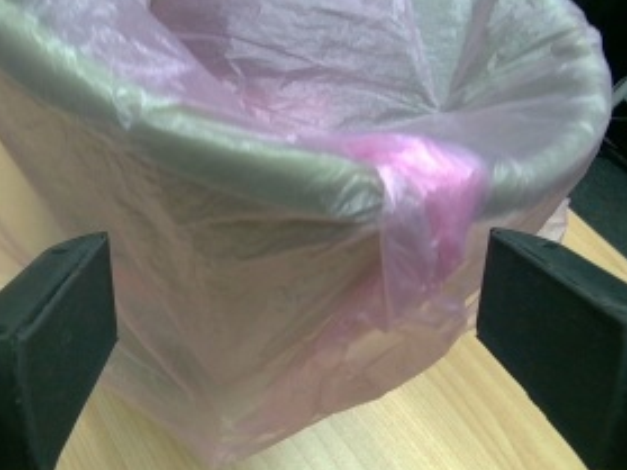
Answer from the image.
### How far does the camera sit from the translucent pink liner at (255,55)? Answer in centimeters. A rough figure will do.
18 centimeters

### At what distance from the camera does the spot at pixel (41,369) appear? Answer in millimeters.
62 millimeters

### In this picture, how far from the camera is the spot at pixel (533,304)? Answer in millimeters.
85 millimeters

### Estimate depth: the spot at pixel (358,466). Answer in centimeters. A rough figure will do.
27 centimeters

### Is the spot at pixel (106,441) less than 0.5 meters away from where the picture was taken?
yes

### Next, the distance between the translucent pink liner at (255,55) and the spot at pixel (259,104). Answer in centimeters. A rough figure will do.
2 centimeters

